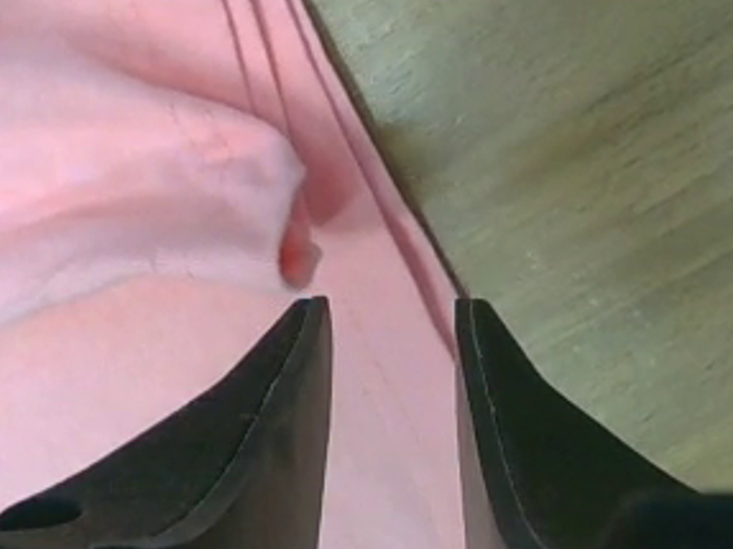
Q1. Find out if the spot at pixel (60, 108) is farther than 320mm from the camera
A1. Nope.

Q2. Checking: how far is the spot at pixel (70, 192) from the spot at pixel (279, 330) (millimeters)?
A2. It's about 119mm.

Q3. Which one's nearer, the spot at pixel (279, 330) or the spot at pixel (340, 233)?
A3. It looks like the spot at pixel (279, 330) is nearer.

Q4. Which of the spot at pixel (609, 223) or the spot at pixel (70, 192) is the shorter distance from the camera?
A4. The spot at pixel (609, 223) sits closer.

